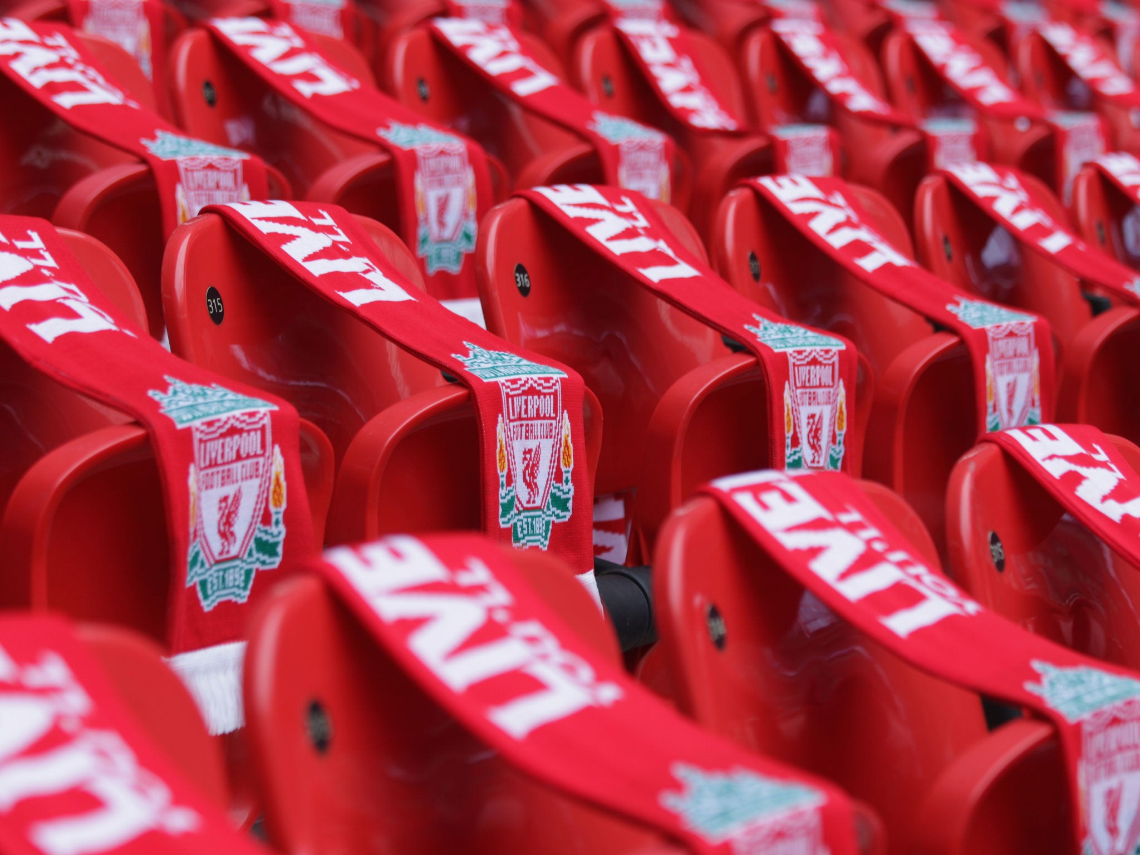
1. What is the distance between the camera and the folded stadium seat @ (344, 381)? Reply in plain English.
279 cm from the camera.
